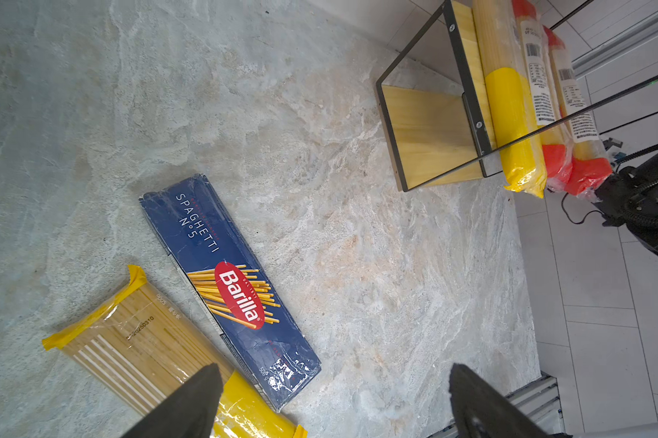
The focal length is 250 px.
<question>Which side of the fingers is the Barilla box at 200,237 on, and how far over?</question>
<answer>15 centimetres left, roughly.</answer>
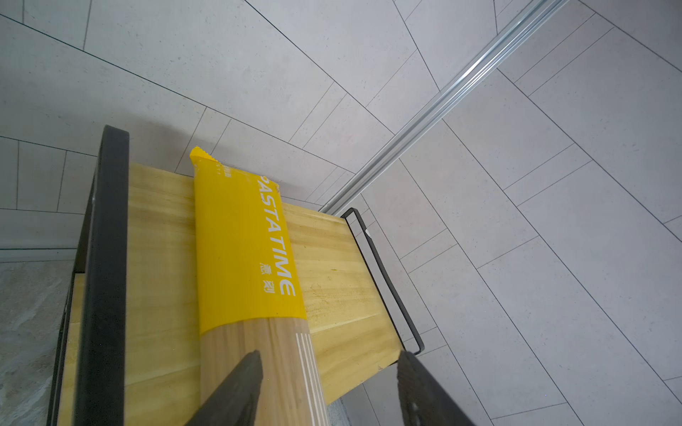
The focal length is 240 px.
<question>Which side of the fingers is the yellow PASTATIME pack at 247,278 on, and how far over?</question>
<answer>6 centimetres left, roughly.</answer>
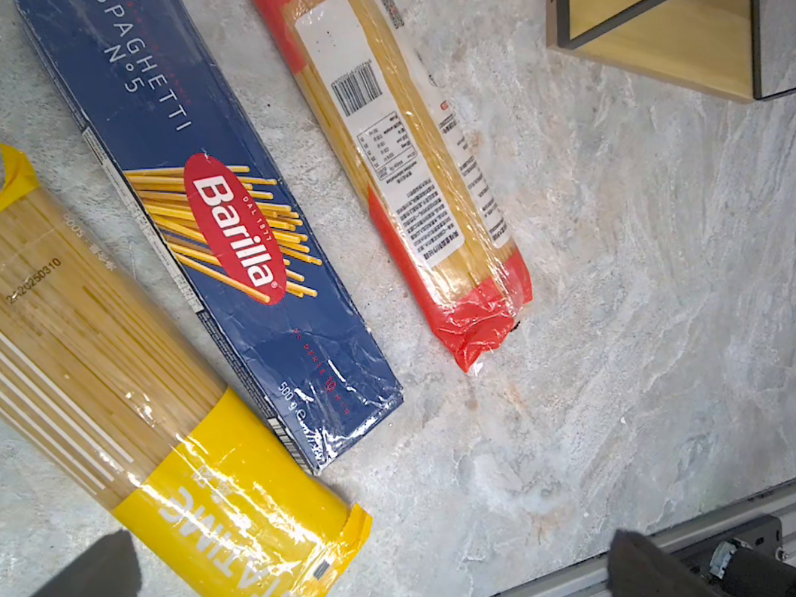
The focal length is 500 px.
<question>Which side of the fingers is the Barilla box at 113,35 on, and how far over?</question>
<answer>13 centimetres left, roughly.</answer>
